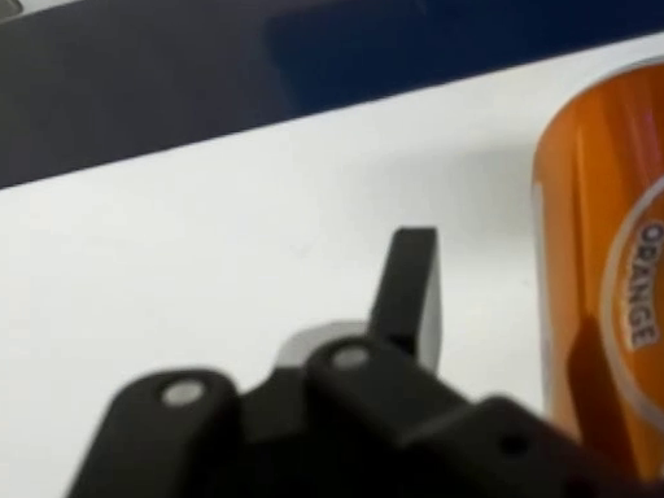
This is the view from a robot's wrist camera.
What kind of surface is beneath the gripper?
A plain white surface

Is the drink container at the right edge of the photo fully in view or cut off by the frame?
It is cut off by the right edge of the frame.

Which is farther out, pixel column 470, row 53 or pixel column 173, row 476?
pixel column 470, row 53

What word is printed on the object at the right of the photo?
The word "ORANGE" is printed on it.

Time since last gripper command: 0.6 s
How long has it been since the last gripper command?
It has been 0.6 s since the last gripper command.

